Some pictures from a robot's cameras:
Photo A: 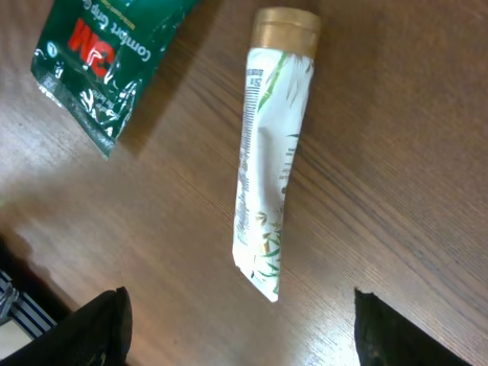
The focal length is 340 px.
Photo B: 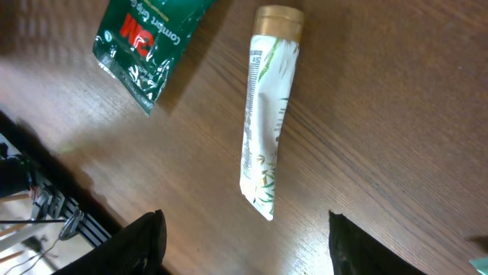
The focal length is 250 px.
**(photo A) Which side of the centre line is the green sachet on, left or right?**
left

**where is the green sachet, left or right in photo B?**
left

